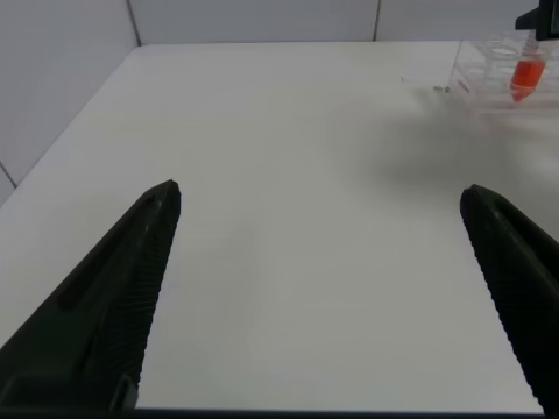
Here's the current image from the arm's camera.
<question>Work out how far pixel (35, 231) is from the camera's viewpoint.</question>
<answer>32.4 cm.</answer>
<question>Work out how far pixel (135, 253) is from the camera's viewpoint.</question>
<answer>8.7 cm.</answer>
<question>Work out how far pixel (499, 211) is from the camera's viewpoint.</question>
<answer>10.0 cm.</answer>
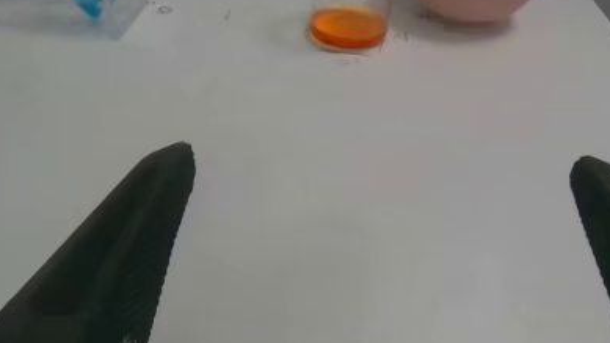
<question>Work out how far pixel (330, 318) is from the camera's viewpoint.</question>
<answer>25.0 cm.</answer>
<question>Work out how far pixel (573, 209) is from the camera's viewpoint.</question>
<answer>31.3 cm.</answer>
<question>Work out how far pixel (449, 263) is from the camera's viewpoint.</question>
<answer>27.7 cm.</answer>
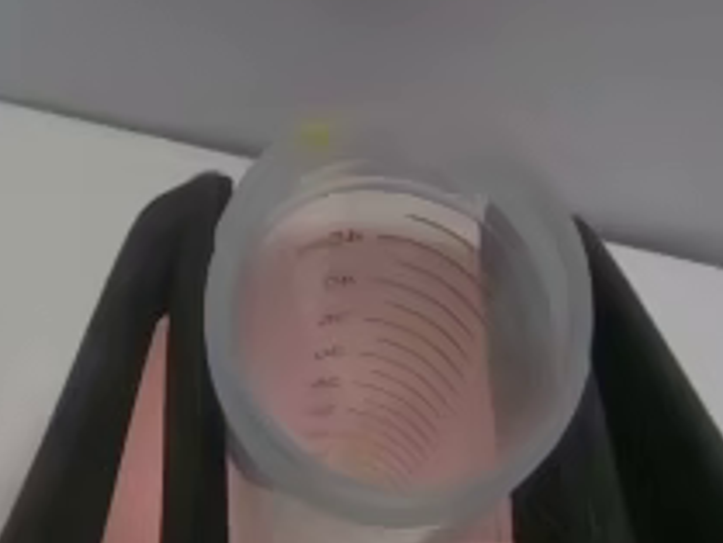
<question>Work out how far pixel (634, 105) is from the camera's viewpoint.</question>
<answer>34.0 cm.</answer>
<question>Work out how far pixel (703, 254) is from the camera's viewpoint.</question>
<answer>39.6 cm.</answer>
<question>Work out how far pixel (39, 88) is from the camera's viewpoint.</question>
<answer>39.1 cm.</answer>
